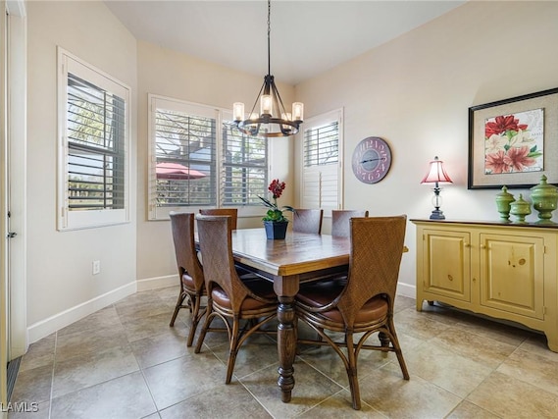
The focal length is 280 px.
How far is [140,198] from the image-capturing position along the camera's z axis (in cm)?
342

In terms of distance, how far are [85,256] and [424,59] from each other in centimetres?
399

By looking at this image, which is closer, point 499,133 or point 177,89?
point 499,133

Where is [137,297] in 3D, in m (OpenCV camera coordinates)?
(-1.57, 0.99, 3.20)

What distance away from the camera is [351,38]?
3338 mm

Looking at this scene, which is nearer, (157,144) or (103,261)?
(103,261)

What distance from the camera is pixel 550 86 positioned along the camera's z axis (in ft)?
7.37

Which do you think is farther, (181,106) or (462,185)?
(181,106)

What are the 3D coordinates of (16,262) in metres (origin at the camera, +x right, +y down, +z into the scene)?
(-1.89, 0.38, 2.08)

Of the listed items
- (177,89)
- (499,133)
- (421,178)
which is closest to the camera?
(499,133)

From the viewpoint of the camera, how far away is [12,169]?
207 cm

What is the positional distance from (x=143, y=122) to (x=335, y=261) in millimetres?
2952

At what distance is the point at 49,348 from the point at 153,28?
3.21 meters

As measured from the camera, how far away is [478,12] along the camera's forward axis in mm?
2636

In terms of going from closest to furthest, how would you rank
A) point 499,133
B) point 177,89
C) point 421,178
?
point 499,133 < point 421,178 < point 177,89

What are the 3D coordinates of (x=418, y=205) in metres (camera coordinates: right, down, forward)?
(1.54, -0.04, 3.11)

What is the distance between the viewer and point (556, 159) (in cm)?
219

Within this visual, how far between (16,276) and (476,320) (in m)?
3.77

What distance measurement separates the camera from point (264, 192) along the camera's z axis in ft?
14.6

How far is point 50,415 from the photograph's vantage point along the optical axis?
1448mm

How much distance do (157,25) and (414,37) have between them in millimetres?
2827

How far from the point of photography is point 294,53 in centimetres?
370

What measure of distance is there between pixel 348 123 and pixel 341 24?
1.17 m
